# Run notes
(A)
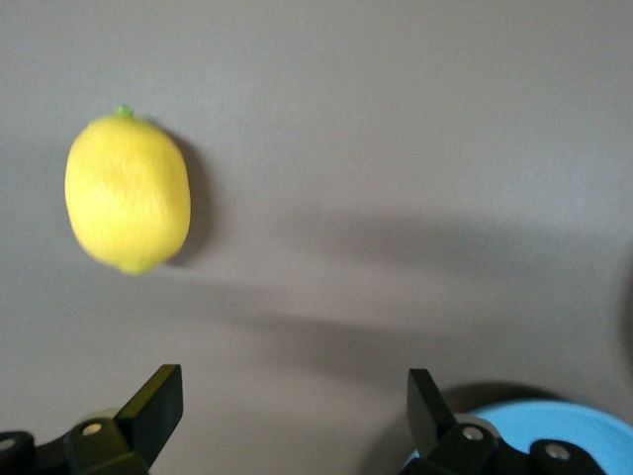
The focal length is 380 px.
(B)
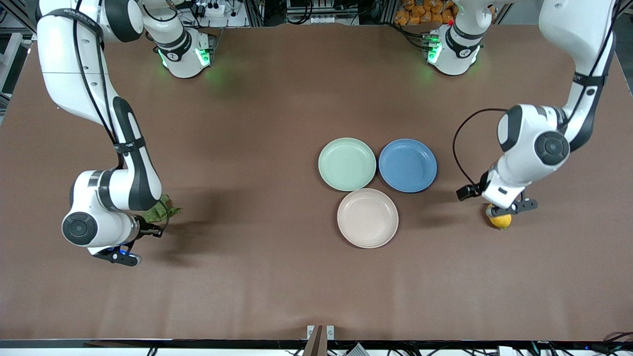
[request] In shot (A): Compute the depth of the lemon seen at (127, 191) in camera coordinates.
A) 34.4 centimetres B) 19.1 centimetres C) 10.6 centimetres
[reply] B) 19.1 centimetres
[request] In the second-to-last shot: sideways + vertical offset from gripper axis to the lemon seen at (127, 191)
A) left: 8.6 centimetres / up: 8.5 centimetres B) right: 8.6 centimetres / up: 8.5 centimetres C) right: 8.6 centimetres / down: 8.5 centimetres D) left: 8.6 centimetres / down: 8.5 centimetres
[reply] A) left: 8.6 centimetres / up: 8.5 centimetres
